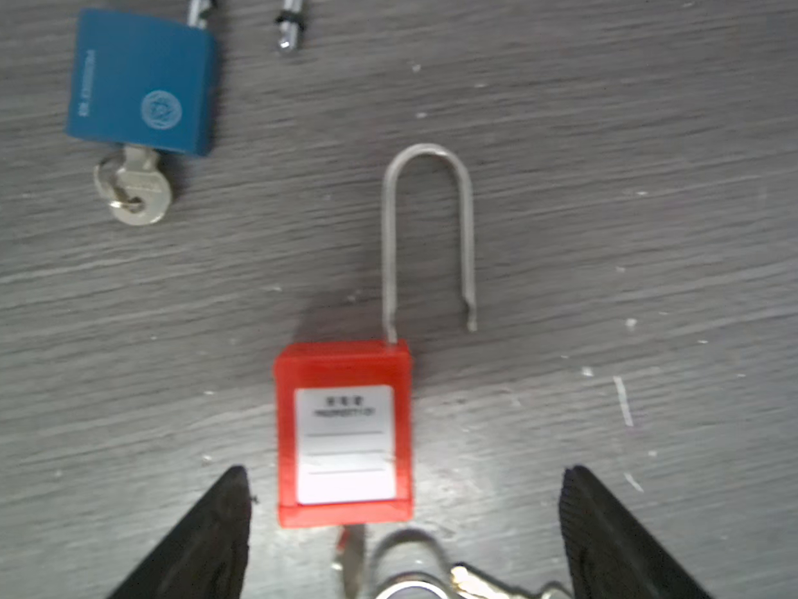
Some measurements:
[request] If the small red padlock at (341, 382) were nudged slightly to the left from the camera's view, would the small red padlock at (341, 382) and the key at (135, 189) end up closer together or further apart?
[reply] closer together
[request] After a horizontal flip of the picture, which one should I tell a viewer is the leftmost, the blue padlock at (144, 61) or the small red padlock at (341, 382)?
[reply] the small red padlock
